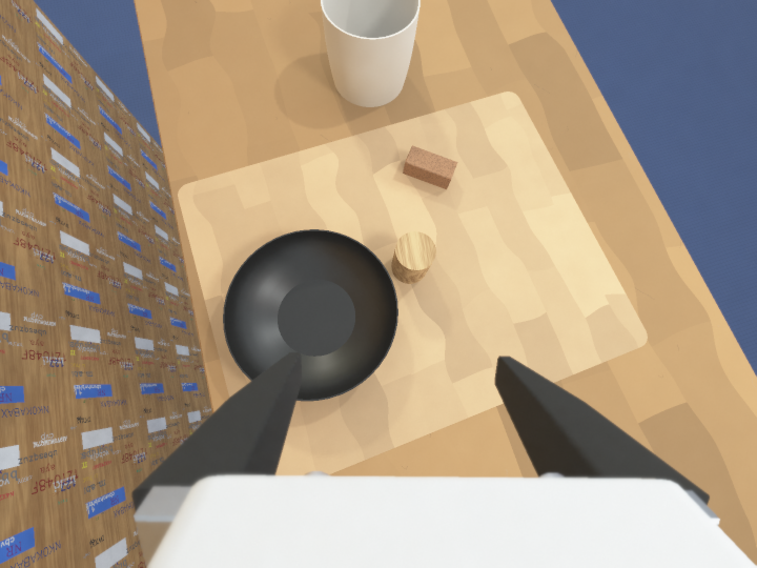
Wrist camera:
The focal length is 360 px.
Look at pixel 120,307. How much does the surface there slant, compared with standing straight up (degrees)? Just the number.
0
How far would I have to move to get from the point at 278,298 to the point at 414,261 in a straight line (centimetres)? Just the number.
14
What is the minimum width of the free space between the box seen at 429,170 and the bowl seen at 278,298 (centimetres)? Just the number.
11
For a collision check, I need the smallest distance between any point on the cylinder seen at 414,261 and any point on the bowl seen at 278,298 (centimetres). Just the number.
1
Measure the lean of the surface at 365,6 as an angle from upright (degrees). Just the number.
2
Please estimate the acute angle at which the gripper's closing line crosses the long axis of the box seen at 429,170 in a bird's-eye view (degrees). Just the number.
21
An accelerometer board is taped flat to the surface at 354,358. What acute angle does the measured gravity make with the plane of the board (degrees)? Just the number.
59
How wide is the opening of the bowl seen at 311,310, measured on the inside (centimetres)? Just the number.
15
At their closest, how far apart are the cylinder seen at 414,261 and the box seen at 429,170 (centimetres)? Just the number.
8
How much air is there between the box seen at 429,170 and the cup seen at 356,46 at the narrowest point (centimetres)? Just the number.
7
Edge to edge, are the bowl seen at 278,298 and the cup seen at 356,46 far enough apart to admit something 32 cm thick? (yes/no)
No.
